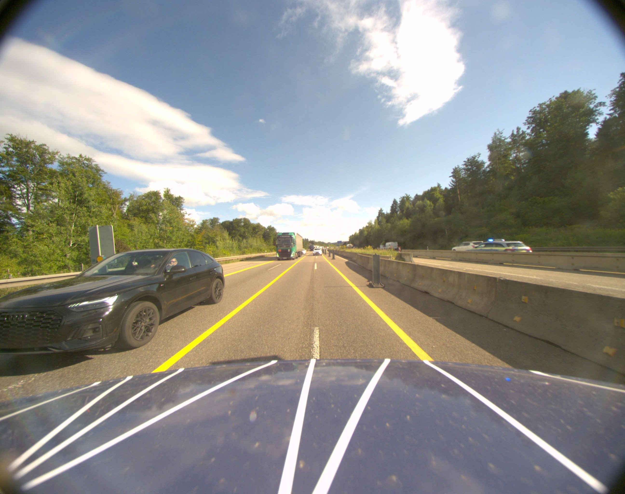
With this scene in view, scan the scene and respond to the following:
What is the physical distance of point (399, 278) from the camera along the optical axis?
906cm

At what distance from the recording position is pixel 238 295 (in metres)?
8.07

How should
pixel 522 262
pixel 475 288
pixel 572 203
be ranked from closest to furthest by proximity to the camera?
pixel 475 288 → pixel 522 262 → pixel 572 203

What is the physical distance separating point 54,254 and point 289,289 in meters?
24.8

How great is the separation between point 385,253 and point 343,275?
660cm

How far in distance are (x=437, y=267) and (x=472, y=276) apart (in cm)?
396

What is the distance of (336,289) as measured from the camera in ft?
28.5

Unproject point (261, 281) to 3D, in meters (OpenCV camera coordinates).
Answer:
(-2.70, 1.66, 11.27)

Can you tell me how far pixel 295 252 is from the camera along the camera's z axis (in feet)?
98.3

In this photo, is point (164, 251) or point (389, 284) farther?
point (164, 251)

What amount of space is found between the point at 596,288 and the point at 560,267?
489cm

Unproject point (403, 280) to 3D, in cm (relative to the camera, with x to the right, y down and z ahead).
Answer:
(356, 124, 876)

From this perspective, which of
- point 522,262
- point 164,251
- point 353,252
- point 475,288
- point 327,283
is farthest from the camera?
point 164,251

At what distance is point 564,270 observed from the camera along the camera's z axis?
1035 cm

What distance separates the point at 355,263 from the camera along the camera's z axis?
2149cm

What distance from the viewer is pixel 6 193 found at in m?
37.6

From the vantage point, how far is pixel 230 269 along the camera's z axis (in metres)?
19.1

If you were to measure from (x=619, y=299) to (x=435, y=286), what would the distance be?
4175mm

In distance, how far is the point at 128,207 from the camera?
2957 inches

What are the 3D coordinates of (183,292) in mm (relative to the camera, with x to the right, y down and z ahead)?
(-2797, 921, 4698)

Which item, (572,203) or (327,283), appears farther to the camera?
(572,203)

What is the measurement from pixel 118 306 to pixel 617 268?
15690 millimetres

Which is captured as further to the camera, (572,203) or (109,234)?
(572,203)
